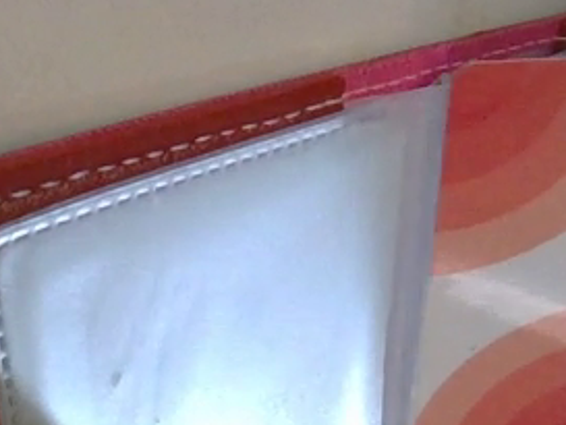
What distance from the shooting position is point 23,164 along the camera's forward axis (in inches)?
2.54

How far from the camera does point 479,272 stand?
0.11 metres

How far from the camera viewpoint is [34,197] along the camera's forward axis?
0.213ft

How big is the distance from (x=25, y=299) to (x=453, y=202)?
5.6 cm

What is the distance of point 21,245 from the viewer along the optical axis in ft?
0.21

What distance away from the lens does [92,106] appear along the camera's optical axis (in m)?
0.07

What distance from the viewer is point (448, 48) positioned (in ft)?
0.33

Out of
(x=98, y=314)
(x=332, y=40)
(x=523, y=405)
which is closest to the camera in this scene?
(x=98, y=314)

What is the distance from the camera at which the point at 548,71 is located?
0.10 m

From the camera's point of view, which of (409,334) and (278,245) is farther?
(409,334)

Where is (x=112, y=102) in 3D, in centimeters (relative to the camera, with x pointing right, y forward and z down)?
(-1.5, 7.4, -1.0)

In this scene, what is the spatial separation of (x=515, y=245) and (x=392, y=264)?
0.02m

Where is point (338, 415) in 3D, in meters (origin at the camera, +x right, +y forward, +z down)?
(0.007, 0.103, 0.025)

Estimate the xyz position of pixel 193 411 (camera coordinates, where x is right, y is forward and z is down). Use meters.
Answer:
(-0.009, 0.083, 0.021)

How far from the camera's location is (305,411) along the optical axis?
0.318 feet

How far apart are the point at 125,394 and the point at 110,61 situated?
3.1 centimetres

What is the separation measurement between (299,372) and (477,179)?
3.1 centimetres

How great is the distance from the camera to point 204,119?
77 mm

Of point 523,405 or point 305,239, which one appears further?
point 523,405

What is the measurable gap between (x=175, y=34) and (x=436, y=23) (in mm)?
39

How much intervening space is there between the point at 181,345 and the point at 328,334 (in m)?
0.02

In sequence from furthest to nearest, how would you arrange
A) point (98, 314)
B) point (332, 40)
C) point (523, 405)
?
point (523, 405)
point (332, 40)
point (98, 314)
